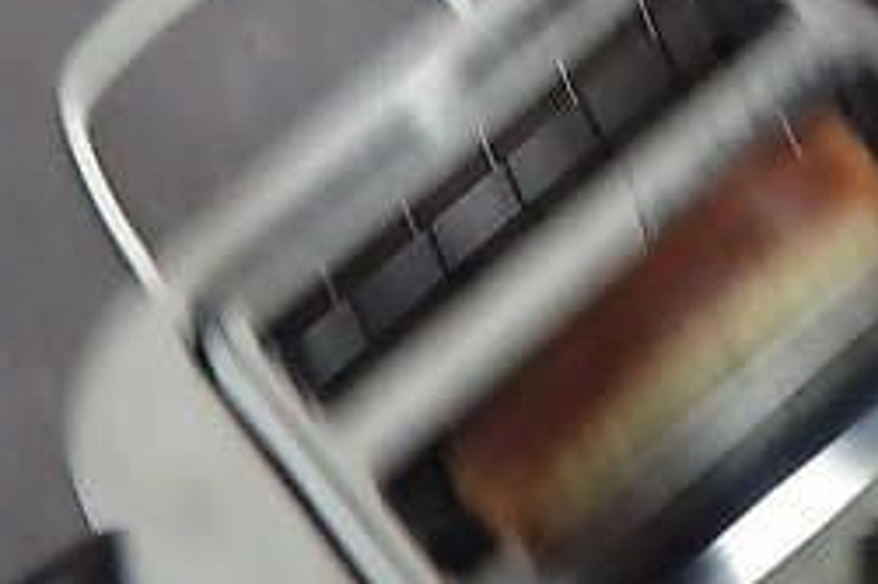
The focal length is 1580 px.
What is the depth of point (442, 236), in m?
0.38
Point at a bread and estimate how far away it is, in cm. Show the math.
Location: (795, 218)
Opposite edges: (482, 519), (867, 152)
Size in the image = √((867 - 482)² + (519 - 152)²) = 532 px
Real size ≈ 11.0 cm
Distance from the camera = focal length · real size / size in the image = 1580 · 11.0 / 532 = 32.7 cm
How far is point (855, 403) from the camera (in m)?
0.30
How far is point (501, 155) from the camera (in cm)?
37.6
